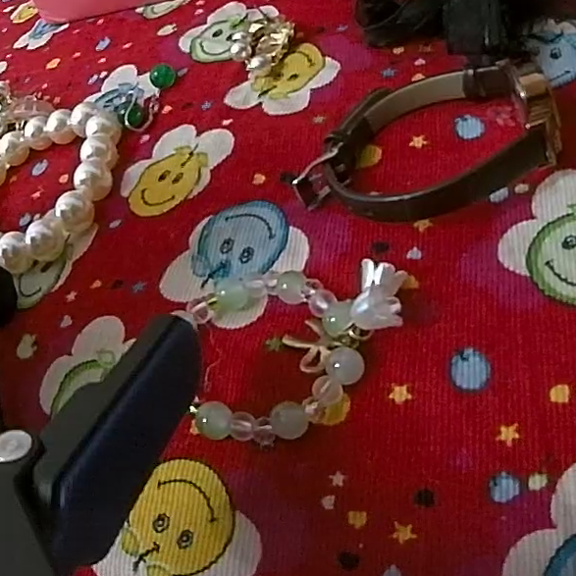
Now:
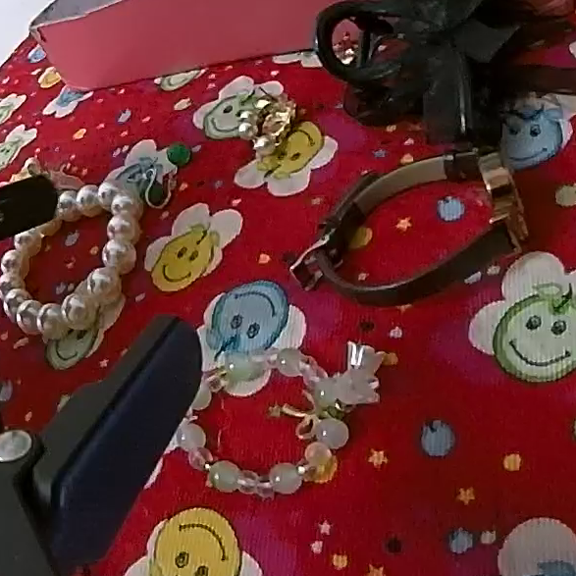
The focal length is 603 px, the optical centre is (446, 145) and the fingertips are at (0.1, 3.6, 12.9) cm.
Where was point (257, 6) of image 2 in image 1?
out of view
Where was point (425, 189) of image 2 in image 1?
[440, 108]
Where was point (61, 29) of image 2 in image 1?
out of view
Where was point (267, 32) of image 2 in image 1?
out of view
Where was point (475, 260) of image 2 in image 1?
[502, 176]
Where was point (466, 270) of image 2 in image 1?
[492, 186]
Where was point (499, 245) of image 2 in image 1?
[529, 159]
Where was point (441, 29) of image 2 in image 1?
out of view
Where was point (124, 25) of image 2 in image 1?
out of view
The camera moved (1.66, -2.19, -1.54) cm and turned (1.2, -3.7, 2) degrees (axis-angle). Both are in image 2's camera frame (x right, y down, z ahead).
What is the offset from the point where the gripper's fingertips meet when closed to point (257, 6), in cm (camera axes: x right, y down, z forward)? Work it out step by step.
Same point in image 1: out of view, so can't triangulate
Estimated depth ≈ 24.9 cm
Right of the camera ≈ -8.3 cm
Down from the camera ≈ -6.1 cm
From the fingertips = (right, down, depth) - fingertips = (-8.3, -6.1, 24.9) - (0.1, 3.6, 12.9) = (-8.4, -9.7, 12.0) cm
Is that point where the fingertips would close? no
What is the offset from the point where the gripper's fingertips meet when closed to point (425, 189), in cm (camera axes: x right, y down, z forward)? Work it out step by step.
Same point in image 1: (440, 108)
Lens distortion: small
Corrected for the turn = (440, 108) rotated by (-1.2, 3.7, -2) degrees = (478, 120)
Parallax in y = 120 - 189 = -69 px
Pixels from centre = 120 - 145 = -25 px
Depth = (focal length × move down - pixels from centre × move ahead) / parallax = (603 × (-2.19) - (-25) × (-1.54)) / (-69) = (-1320.57 - 38.5) / (-69) = -1359.07 / (-69) = 19.7 cm
Right of the camera = (x - centre x) × depth / focal length = (425 - 446) × 19.7 / 603 = -0.7 cm
Down from the camera = (y - centre y) × depth / focal length = (189 - 145) × 19.7 / 603 = 1.4 cm
From the fingertips = (right, down, depth) - fingertips = (-0.7, 1.4, 19.7) - (0.1, 3.6, 12.9) = (-0.8, -2.2, 6.8) cm
Is that point where the fingertips would close? no
